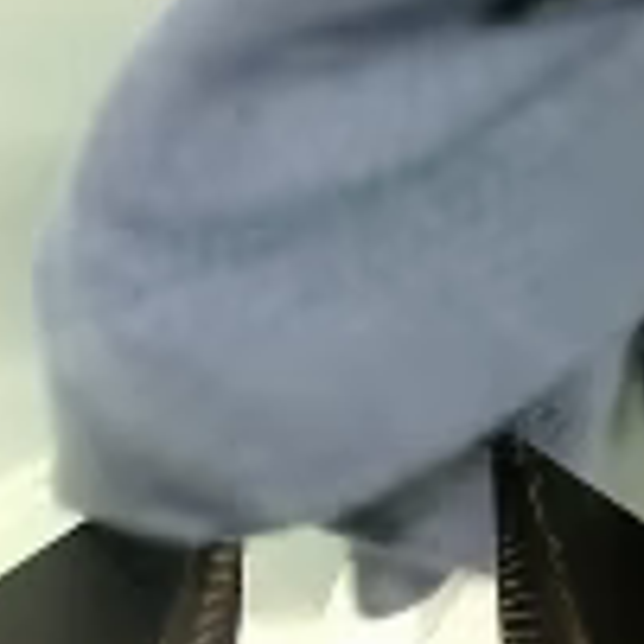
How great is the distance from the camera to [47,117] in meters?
0.165

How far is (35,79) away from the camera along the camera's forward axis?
0.163 m

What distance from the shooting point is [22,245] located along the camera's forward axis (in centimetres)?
16.9

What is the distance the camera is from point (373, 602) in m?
0.198

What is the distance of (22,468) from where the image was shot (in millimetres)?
178
